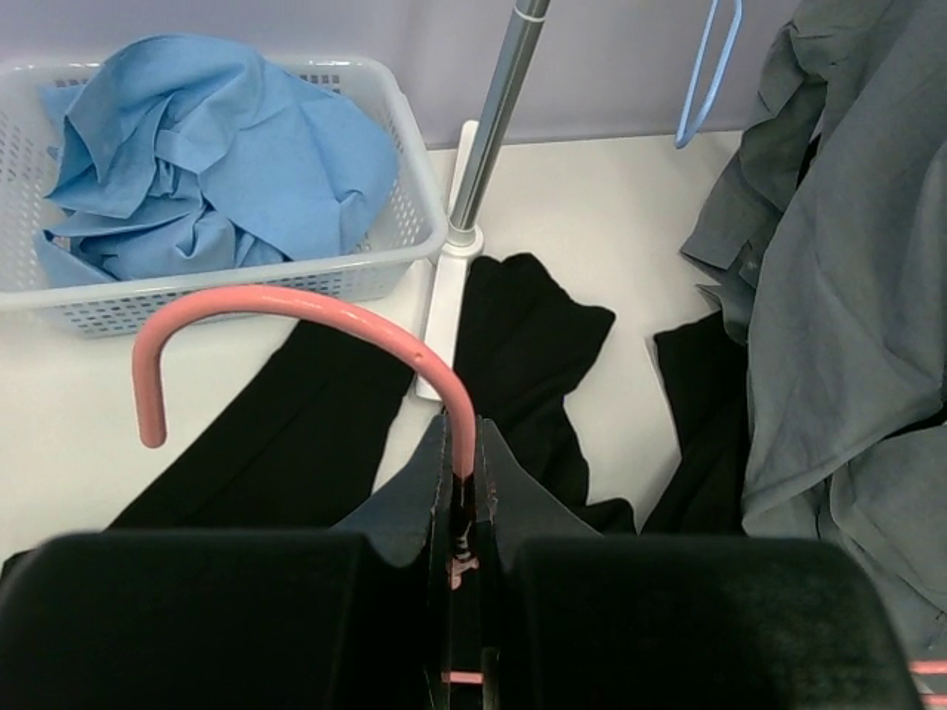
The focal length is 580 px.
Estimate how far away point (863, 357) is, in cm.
41.4
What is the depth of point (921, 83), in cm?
41.6
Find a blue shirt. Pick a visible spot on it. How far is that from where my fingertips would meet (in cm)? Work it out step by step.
Where the fingertips would meet: pixel (468, 435), depth ≈ 14.9 cm
Blue shirt: pixel (207, 163), depth ≈ 43.5 cm
Forward = object depth - fingertip depth = 43.5 - 14.9 = 28.6 cm
Right of the fingertips ≈ -20.2 cm
Down from the fingertips ≈ -16.9 cm
Distance = sqrt(forward^2 + right^2 + down^2) = sqrt(28.6^2 + (-20.2)^2 + (-16.9)^2) = 38.9 cm
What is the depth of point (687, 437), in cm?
53.4
